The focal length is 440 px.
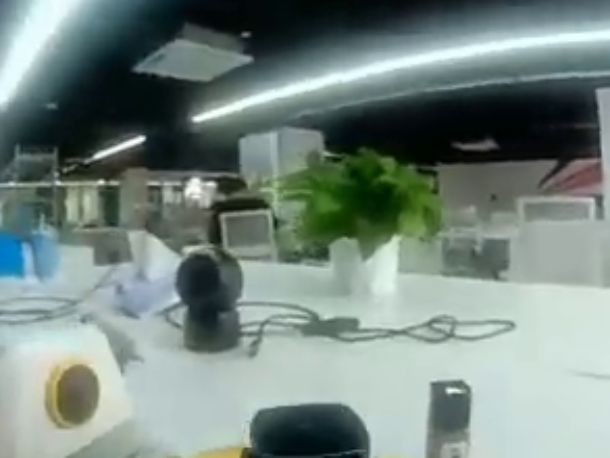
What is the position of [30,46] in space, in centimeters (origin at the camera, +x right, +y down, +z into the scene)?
(-253.3, -168.0, 322.2)

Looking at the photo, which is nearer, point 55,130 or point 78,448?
point 78,448

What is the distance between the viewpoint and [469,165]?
191.32 inches

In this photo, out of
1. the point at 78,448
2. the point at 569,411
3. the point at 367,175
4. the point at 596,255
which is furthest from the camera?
the point at 596,255

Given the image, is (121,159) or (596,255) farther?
(121,159)

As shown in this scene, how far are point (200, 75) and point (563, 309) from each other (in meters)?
4.216

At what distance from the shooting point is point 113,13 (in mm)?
3108

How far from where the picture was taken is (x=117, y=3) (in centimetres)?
296.9

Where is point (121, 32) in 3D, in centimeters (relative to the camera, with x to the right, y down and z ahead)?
(-165.1, -176.3, 342.9)

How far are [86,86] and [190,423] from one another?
16.418 ft

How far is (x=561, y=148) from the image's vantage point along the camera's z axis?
4266 millimetres

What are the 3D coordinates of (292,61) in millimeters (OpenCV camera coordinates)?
(-137, -1686, 4219)

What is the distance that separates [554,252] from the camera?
125.0 cm

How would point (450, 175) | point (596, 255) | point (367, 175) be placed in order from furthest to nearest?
1. point (450, 175)
2. point (596, 255)
3. point (367, 175)

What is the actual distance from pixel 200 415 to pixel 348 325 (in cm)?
32.7

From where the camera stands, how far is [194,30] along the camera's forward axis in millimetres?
3464

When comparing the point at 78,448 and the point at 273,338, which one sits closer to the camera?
the point at 78,448

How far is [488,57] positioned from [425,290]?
11.827 feet

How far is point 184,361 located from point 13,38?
3923mm

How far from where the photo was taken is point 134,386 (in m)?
0.446

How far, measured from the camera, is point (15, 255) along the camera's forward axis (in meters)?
1.165

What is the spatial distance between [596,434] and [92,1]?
378.3cm

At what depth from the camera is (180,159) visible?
542.0cm
